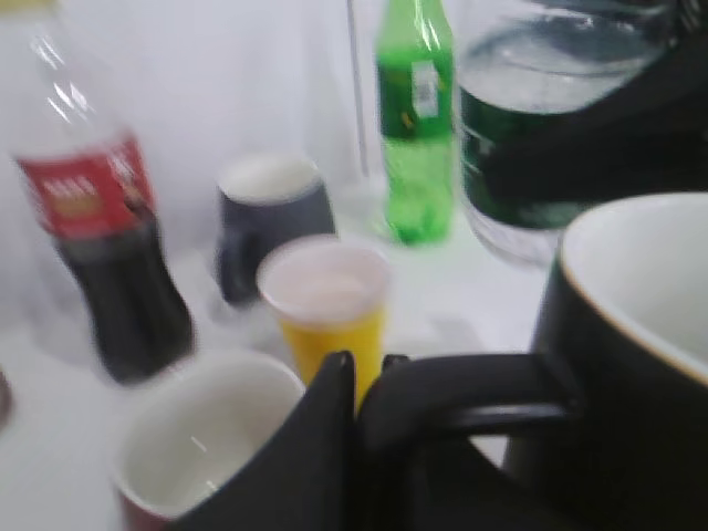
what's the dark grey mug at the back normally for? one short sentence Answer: It's normally used for drinking hot drinks like coffee or tea.
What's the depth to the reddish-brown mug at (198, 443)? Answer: Approximately 24.7 cm.
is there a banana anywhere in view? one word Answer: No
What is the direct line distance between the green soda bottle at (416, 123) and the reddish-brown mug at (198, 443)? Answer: Approximately 26.7 cm.
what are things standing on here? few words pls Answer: A plain white surface
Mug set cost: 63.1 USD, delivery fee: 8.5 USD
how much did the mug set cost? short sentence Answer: The mug set cost 63.1 USD.
